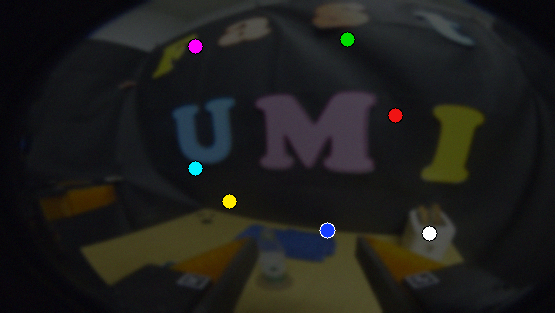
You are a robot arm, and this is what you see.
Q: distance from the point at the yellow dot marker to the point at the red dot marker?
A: approximately 727 mm
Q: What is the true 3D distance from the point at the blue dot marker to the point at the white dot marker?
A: approximately 386 mm
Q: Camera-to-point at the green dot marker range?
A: approximately 516 mm
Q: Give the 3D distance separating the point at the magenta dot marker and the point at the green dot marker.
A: approximately 626 mm
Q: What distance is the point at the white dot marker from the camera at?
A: approximately 358 mm
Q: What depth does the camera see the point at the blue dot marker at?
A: approximately 674 mm
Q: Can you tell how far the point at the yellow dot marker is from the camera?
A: approximately 791 mm
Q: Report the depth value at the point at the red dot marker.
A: approximately 512 mm
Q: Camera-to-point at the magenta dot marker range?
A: approximately 685 mm
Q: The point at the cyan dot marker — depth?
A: approximately 777 mm
